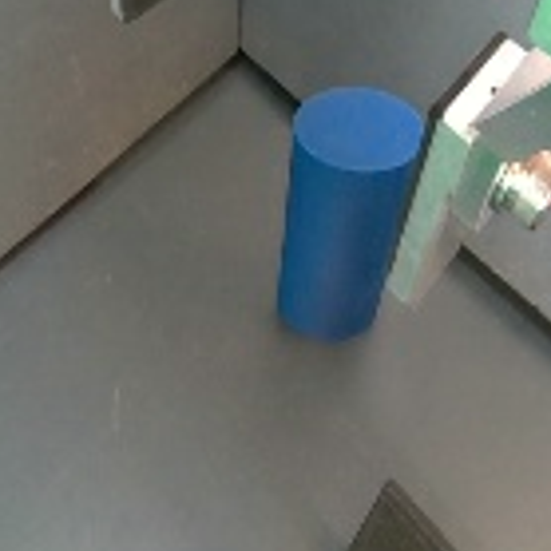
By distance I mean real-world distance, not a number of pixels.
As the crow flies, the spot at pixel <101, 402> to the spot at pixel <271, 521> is 9.3cm.
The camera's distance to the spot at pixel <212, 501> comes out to 28.6cm.
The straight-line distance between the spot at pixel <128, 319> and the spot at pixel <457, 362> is 17.0cm.
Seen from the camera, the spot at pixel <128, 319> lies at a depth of 32.3cm.
